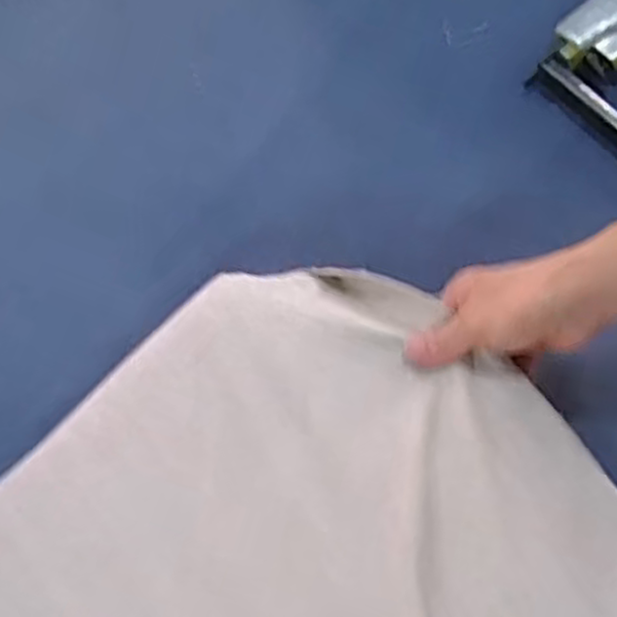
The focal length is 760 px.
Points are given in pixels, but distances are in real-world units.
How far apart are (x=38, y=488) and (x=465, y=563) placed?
0.996 feet

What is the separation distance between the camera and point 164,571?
53.7cm

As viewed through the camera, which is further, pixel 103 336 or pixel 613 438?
pixel 103 336

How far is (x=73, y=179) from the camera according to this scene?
31.11 inches

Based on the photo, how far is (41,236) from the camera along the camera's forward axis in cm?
77.4

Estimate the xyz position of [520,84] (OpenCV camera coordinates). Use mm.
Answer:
(204, -216, 710)

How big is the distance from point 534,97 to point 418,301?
26.6 cm

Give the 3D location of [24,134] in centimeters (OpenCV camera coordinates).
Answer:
(-29.6, -18.4, 82.0)

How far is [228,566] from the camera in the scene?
53.0cm

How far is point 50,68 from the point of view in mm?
842

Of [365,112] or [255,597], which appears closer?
[255,597]

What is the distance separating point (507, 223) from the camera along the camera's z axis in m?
0.637

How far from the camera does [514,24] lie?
2.494 feet

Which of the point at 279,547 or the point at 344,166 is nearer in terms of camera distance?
the point at 279,547

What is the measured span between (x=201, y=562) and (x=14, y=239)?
1.336 ft

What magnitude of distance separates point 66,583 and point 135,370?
0.150 m

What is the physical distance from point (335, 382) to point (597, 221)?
0.877 ft

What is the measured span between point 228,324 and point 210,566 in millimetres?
171

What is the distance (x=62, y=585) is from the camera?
0.542 meters

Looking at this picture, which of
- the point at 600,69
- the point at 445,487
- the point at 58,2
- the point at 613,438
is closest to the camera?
the point at 445,487

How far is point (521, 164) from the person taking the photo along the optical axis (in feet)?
2.193

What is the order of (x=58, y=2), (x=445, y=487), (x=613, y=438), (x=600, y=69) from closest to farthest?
1. (x=445, y=487)
2. (x=613, y=438)
3. (x=600, y=69)
4. (x=58, y=2)

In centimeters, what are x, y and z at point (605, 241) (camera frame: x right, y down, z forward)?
(19.1, -4.3, 47.6)
